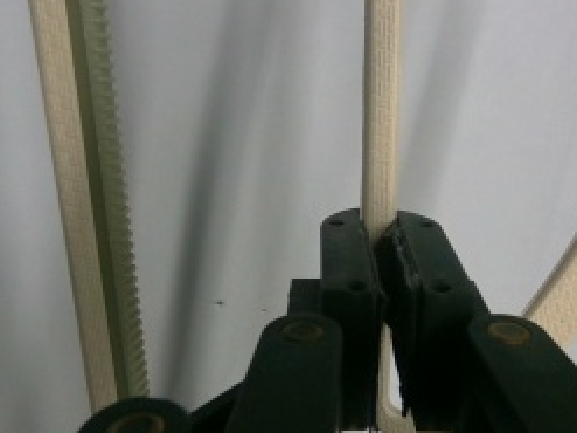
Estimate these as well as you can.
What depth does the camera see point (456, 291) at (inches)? 2.8 inches
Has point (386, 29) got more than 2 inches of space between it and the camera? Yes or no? yes
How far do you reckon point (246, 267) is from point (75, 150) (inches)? 4.1 inches
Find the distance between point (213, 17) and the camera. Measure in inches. 6.1 inches
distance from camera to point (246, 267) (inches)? 7.0 inches
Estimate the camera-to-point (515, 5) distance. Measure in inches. 8.1 inches
